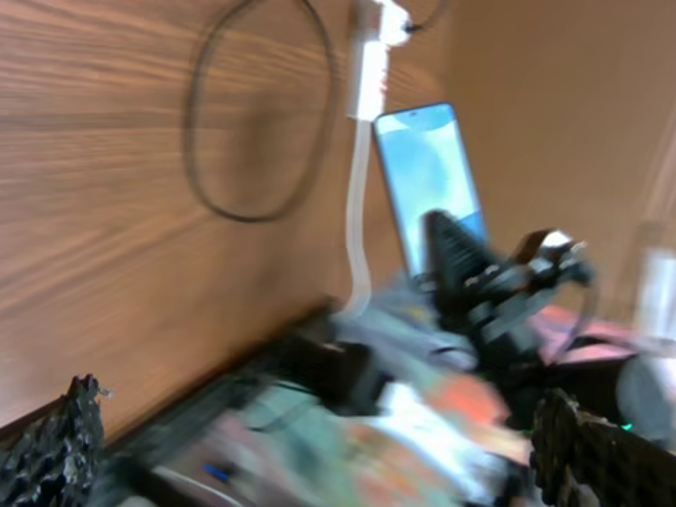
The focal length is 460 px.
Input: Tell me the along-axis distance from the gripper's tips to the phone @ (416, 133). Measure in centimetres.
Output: 33.6 centimeters
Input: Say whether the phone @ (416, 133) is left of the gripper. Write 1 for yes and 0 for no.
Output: 0
